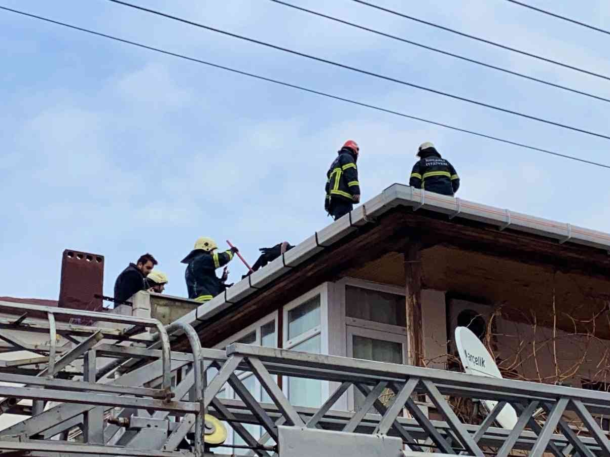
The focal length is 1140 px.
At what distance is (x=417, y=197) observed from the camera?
976cm

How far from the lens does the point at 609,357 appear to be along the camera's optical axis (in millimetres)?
13178

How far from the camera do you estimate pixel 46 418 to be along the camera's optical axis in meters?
6.53

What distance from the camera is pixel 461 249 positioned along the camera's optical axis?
1083cm

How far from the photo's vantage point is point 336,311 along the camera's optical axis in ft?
37.3

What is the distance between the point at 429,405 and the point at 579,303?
279 centimetres

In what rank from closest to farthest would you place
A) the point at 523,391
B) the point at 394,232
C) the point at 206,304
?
the point at 523,391
the point at 394,232
the point at 206,304

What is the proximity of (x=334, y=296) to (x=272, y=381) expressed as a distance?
5079 mm

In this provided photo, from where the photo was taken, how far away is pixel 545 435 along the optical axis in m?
7.42

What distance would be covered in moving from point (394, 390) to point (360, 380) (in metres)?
0.23

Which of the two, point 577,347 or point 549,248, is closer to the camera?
point 549,248

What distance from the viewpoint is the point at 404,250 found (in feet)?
34.5

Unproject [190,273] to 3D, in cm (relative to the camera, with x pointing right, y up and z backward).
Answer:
(-162, -65, -1626)

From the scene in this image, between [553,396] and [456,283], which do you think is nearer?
[553,396]

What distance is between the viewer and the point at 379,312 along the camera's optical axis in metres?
11.7

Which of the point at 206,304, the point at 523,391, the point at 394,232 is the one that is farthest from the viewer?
the point at 206,304

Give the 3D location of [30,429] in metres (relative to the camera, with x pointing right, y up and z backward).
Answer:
(-1.55, -1.13, -6.48)

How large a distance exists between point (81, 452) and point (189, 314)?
7613mm

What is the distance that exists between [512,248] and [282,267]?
7.34 ft

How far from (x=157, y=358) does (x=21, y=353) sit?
1557 cm

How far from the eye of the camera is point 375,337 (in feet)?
37.7

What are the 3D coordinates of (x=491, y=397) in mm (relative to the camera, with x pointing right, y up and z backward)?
(1208, -1102, -7368)

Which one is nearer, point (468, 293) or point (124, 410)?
point (124, 410)
